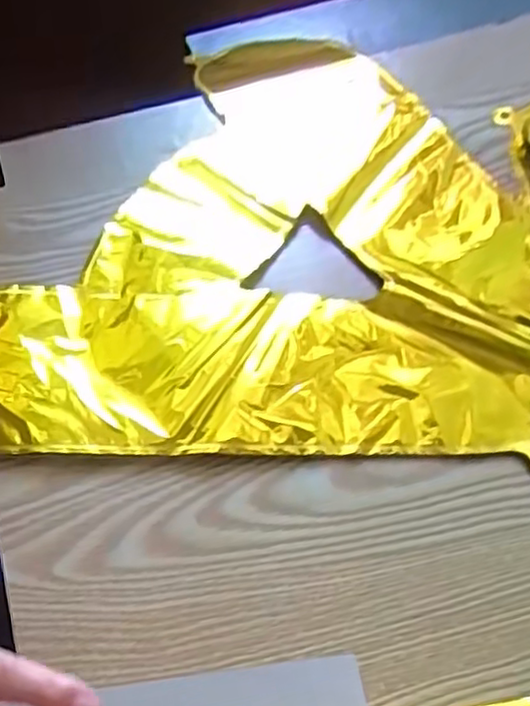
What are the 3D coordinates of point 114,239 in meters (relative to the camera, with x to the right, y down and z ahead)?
(-0.091, -0.060, 0.420)

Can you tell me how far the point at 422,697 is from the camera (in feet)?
0.855

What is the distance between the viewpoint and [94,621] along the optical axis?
0.270 m

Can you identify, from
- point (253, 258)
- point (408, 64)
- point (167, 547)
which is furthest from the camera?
point (408, 64)

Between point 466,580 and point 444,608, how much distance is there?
1.7cm

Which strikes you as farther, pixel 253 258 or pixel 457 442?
pixel 253 258

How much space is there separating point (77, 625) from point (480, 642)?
0.175 meters

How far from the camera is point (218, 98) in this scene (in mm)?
508

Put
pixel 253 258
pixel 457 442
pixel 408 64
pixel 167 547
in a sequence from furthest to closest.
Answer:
pixel 408 64 → pixel 253 258 → pixel 457 442 → pixel 167 547

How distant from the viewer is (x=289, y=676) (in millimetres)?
262

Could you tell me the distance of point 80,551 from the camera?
0.956 ft

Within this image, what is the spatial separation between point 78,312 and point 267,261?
0.112 meters

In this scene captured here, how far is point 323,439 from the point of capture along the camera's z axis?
33.7 cm

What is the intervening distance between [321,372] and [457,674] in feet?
0.531

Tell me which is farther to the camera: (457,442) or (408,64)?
(408,64)

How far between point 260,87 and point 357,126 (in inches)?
2.89

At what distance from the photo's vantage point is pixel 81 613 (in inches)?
10.70

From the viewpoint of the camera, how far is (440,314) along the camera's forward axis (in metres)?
0.393

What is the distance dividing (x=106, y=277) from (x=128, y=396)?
8.8cm

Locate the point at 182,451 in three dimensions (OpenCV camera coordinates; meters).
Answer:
(-0.041, 0.050, 0.328)

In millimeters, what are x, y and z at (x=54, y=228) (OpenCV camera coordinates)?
(-130, -69, 429)

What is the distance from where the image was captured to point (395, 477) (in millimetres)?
329
